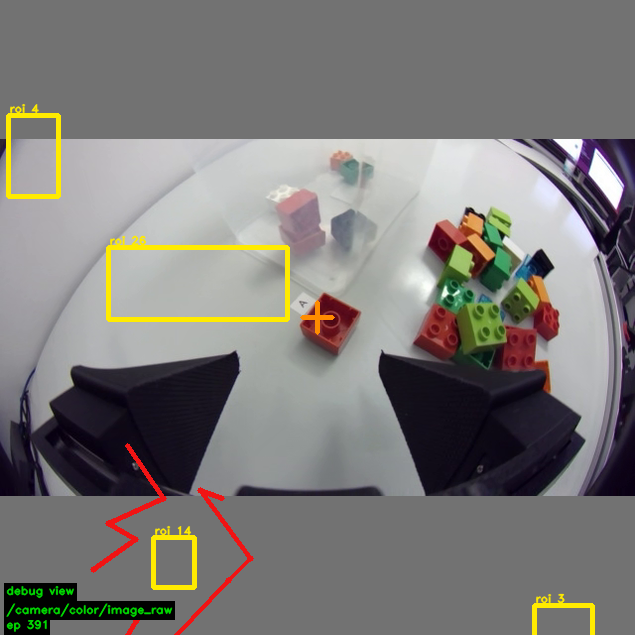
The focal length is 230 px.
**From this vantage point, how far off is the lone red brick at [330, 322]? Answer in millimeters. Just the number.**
164

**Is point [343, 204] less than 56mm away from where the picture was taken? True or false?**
false

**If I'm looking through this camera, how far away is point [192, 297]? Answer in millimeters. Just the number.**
205

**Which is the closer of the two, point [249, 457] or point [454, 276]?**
point [249, 457]

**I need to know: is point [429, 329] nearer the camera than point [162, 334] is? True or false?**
true

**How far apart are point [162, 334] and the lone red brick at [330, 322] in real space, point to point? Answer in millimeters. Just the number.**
163

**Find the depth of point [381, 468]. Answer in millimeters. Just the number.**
117

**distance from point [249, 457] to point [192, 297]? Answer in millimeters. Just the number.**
157

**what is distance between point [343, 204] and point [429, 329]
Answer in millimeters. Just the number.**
104

